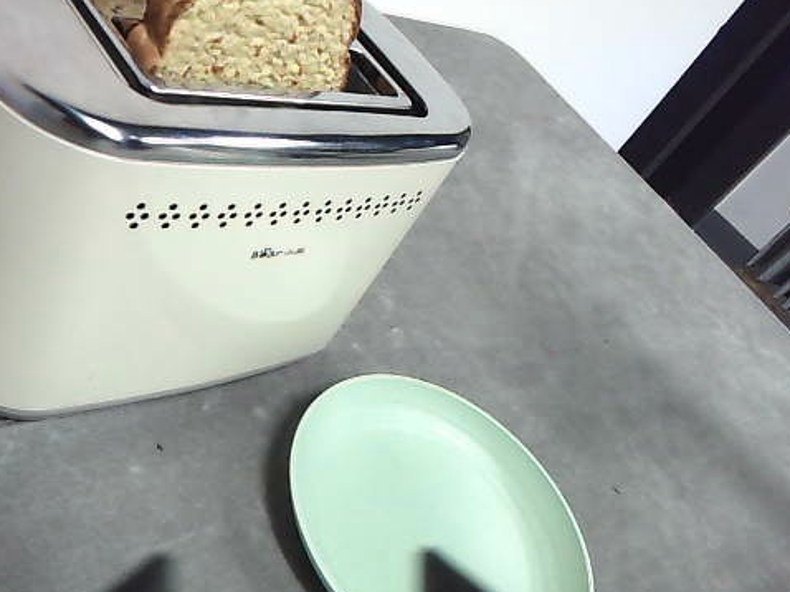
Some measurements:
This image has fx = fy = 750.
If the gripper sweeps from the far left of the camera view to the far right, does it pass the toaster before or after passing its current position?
before
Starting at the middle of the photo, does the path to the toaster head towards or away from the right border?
away from
